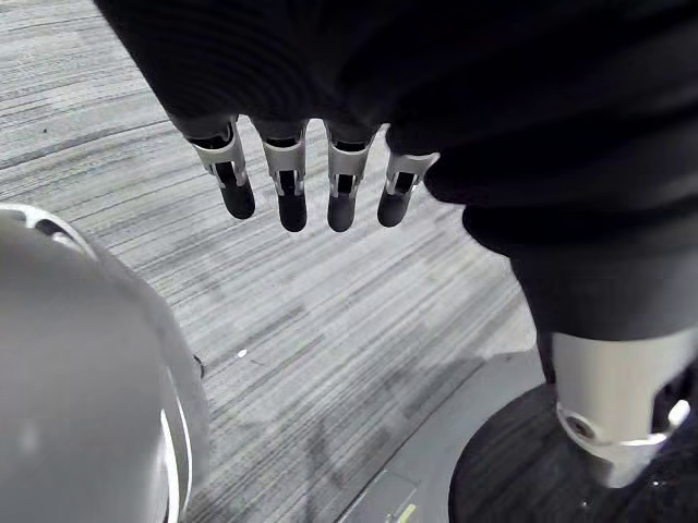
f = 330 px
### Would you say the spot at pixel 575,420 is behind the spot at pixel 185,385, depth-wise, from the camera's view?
Nope

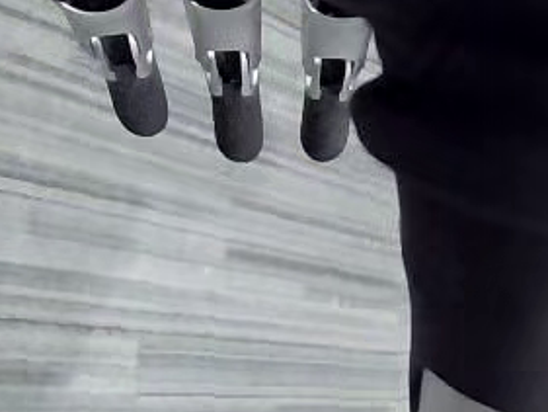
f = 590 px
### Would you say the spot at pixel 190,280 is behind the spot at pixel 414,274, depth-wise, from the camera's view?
Yep

